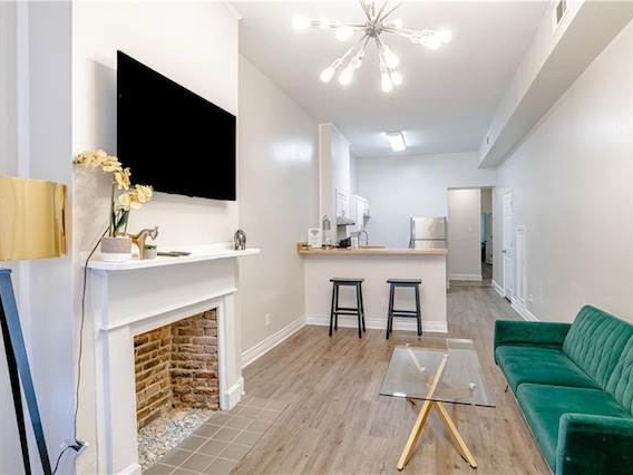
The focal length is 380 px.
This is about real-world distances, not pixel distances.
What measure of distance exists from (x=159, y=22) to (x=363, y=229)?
23.0 ft

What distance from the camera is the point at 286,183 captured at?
4845mm

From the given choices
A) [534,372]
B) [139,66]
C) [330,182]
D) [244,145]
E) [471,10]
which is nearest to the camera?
[139,66]

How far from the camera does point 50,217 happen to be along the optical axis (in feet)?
4.96

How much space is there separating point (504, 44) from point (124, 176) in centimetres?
352

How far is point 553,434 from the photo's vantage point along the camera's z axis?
1.73 m

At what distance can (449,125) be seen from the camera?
20.8 feet

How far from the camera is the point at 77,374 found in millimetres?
1780

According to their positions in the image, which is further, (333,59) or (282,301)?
(282,301)

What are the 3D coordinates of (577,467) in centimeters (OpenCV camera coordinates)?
(103, 91, 149)

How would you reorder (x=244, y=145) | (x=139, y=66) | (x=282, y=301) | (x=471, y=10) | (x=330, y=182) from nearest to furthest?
1. (x=139, y=66)
2. (x=471, y=10)
3. (x=244, y=145)
4. (x=282, y=301)
5. (x=330, y=182)

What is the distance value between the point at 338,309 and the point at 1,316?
390 cm

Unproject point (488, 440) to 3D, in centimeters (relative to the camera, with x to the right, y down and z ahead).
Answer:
(110, 129, 241)

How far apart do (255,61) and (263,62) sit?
3.2 inches

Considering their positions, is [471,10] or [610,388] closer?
[610,388]

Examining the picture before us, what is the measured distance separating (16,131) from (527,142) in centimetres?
575

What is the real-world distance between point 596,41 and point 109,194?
11.1ft

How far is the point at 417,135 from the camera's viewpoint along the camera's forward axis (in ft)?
23.0

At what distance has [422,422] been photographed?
2.31 metres

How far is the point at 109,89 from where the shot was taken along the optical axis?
1960 millimetres

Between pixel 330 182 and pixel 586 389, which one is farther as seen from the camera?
pixel 330 182

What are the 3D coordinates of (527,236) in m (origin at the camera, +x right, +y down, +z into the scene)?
(3.04, -0.01, 5.45)

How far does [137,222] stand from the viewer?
2.13 metres
